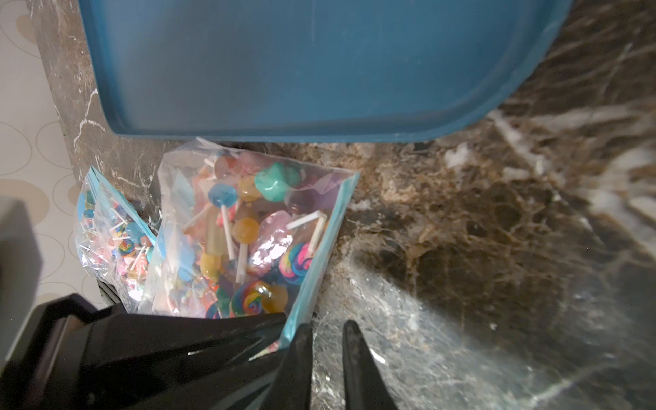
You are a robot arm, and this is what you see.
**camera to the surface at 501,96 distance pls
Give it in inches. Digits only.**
2.5

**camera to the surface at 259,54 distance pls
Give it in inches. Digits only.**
4.8

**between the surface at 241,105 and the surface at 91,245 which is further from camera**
surface at 91,245

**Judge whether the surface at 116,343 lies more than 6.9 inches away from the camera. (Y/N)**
N

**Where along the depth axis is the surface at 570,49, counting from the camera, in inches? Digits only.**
2.5

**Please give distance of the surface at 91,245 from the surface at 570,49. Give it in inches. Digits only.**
21.4

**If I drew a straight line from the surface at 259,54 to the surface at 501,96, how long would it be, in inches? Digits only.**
4.4

